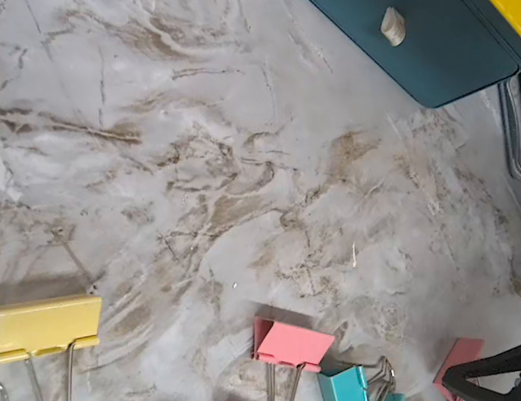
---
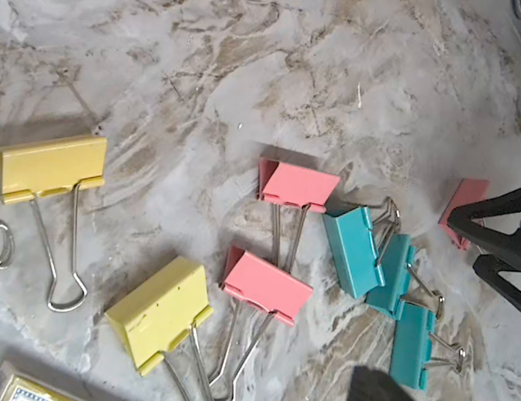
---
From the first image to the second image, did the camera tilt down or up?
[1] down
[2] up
[1] down
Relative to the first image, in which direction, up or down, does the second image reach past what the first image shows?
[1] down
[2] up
[1] down
